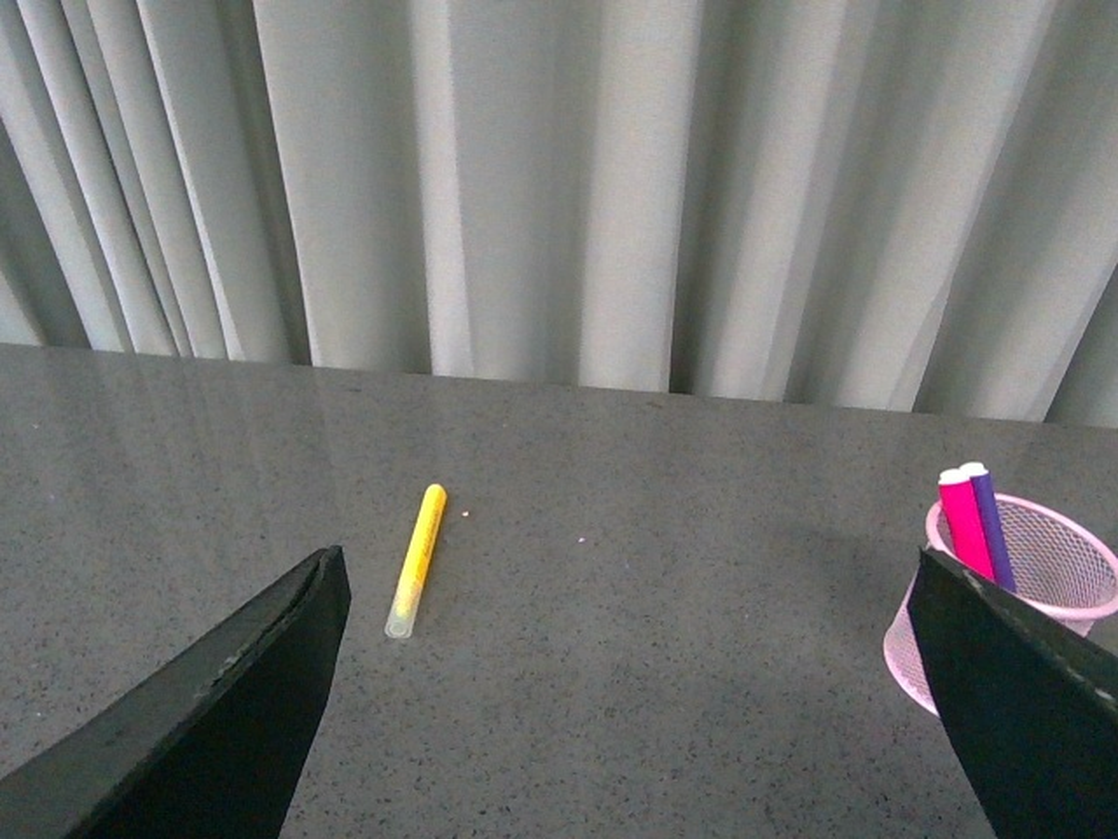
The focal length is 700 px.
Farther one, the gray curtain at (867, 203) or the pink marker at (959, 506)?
gray curtain
